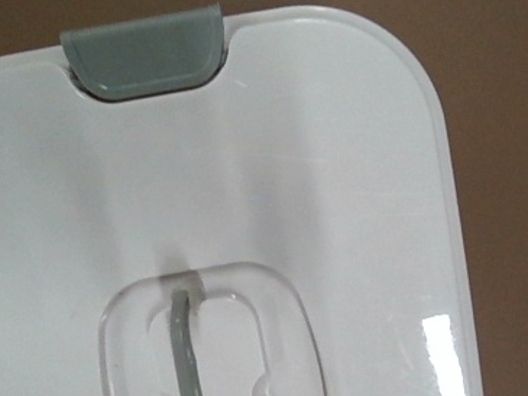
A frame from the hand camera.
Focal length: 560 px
Would the grey clip seen at (169, 52) appear on the left or right if this photo were shown mirrored?

right

Cropping away the upper part of the picture bit by bit, which of the grey clip seen at (169, 52) or the lid seen at (227, 255) is the last to remain?

the lid

Hit the grey clip seen at (169, 52) sideways toward the farthest side edge of the frame. Which way is that, right or left?

right

